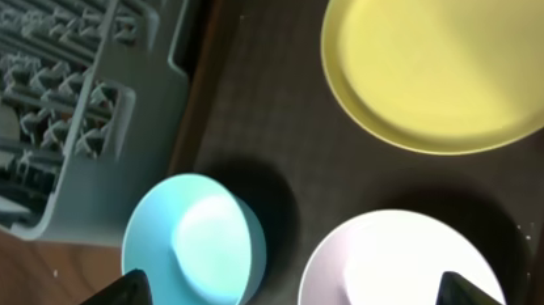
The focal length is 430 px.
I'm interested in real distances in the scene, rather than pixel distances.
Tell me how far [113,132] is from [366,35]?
0.218m

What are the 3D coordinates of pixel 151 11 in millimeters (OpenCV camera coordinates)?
(-101, -119, 361)

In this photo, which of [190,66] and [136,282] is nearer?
[136,282]

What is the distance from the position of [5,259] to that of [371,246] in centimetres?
41.8

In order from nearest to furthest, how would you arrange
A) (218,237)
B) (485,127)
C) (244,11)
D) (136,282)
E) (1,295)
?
1. (136,282)
2. (485,127)
3. (218,237)
4. (244,11)
5. (1,295)

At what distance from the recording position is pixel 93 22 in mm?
477

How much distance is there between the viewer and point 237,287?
1.113 ft

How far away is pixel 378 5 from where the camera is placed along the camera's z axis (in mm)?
331

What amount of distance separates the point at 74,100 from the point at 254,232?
27.7cm

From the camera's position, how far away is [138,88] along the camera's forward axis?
36.2 centimetres

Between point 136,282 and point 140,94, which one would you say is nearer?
point 136,282

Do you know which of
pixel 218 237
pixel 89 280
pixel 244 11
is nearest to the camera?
pixel 218 237

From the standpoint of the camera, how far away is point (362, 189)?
312mm

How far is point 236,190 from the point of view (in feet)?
1.183

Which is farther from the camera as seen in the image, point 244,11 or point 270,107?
point 244,11

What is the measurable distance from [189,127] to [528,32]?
280mm

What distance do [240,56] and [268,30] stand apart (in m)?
0.034

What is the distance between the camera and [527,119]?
0.265 m

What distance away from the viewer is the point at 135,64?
0.356 meters

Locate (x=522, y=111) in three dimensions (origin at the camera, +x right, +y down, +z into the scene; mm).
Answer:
(163, -26, 269)

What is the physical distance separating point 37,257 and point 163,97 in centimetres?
23.6

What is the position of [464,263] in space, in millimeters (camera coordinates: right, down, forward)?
(116, 67, 251)

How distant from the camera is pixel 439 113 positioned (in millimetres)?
295
